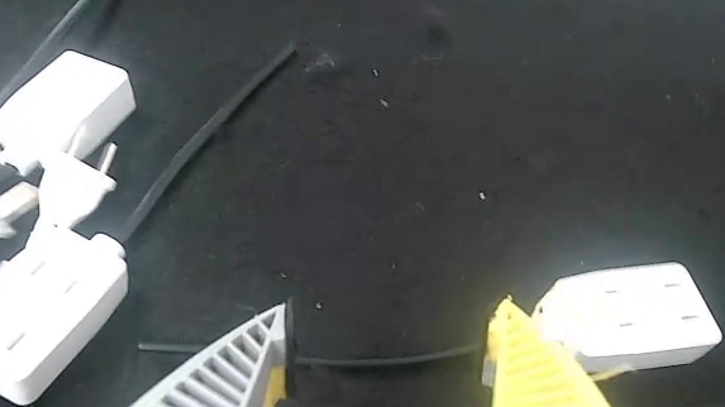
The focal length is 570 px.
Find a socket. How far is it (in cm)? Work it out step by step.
Location: (626, 315)
Edge pixels: (617, 268), (636, 370)
Span in the image = sqrt((636 - 617)^2 + (370 - 268)^2) = 104 px
Actual span ≈ 3.4 cm
Depth = focal length * actual span / span in the image = 570 * 3.4 / 104 = 18.6 cm
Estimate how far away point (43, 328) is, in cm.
16.4
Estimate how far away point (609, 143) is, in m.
0.26
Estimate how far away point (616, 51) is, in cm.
29.4
